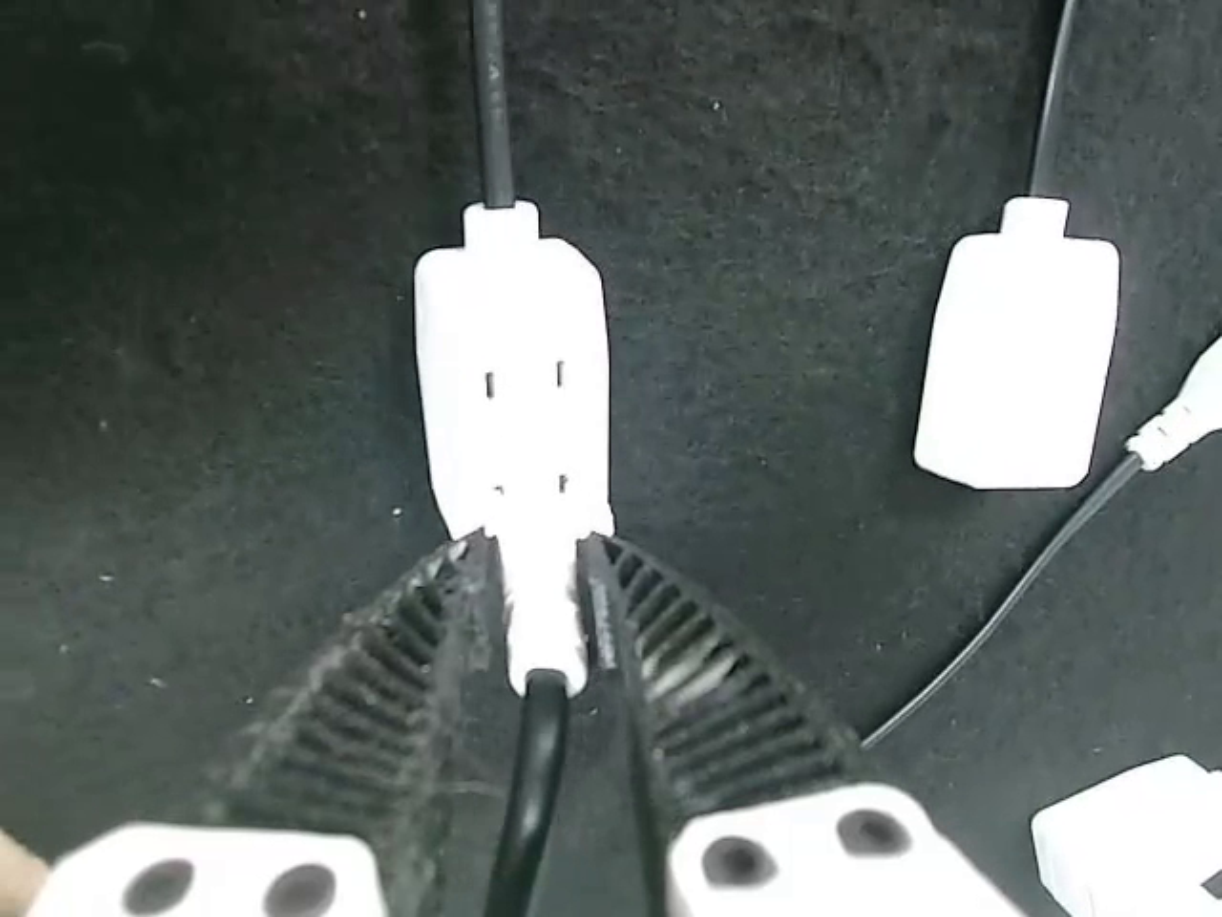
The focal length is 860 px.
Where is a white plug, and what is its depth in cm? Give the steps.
Pixel: (1024, 325)
Edge pixels: (998, 487), (1046, 199)
Size in pixels = √((1046 - 998)² + (487 - 199)²) = 292 px
True size ≈ 5.7 cm
Depth = focal length · true size / size in pixels = 860 · 5.7 / 292 = 16.8 cm
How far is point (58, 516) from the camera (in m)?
0.150
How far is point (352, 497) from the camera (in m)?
0.162
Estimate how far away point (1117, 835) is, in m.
0.232
